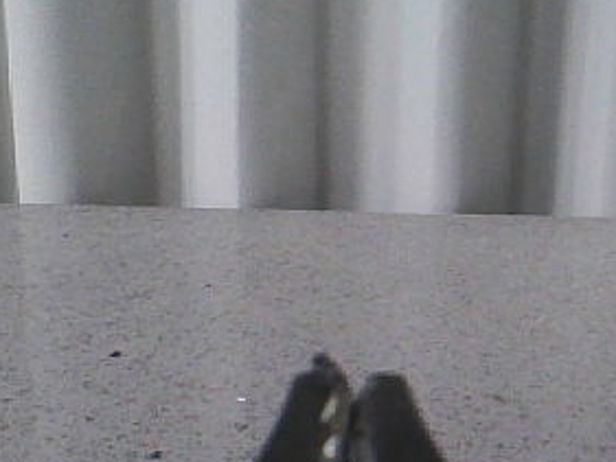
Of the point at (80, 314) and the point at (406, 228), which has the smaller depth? point at (80, 314)
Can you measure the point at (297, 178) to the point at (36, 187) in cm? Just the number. 17.4
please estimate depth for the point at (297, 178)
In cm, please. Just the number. 71.3
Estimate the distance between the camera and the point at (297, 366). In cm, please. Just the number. 49.6
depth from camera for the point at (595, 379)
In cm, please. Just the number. 48.3
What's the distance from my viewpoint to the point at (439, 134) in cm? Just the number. 67.8
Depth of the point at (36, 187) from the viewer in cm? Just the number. 72.5
